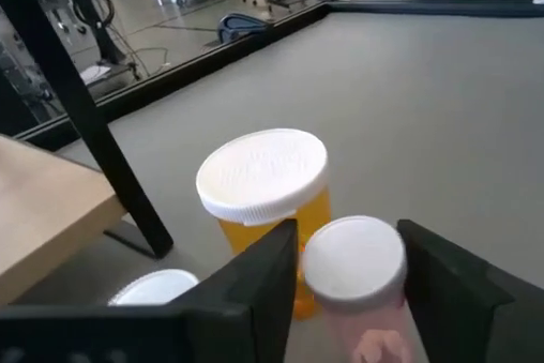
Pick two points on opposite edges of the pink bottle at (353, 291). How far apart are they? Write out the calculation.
Real size ≈ 2.1 cm
Edges: (313, 294), (403, 288)
Size in pixels = √((403 − 313)² + (294 − 288)²) = 90 px
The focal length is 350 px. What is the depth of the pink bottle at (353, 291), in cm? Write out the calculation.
Depth = focal length × real size / size in pixels = 350 × 2.1 / 90 = 8.2 cm
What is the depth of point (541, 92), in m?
0.261
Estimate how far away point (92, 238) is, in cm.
14.7
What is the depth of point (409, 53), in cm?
36.5
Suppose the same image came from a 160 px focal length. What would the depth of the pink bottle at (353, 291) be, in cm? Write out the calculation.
Depth = focal length × real size / size in pixels = 160 × 2.1 / 90 = 3.7 cm
